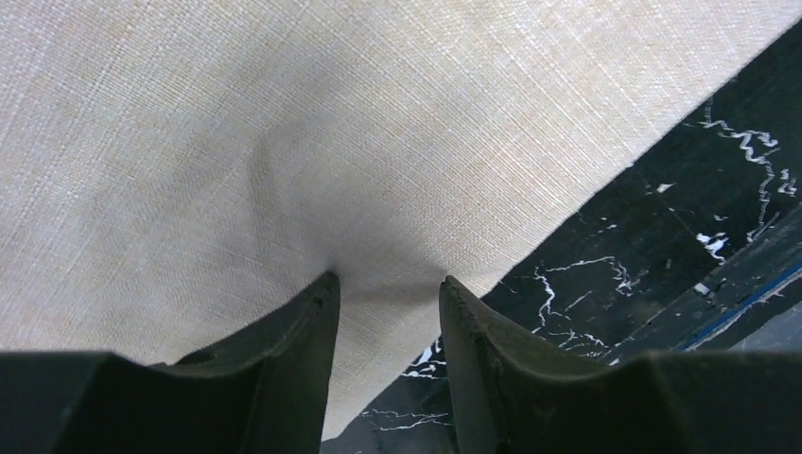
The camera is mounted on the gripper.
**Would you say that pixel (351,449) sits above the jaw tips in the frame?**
No.

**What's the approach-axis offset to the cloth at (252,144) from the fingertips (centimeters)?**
0.6 cm along the approach axis.

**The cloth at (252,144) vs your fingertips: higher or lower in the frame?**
In the frame, the cloth at (252,144) appears higher than the fingertips.

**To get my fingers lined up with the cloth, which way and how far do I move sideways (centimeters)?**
Something like 3.6 cm to the left.

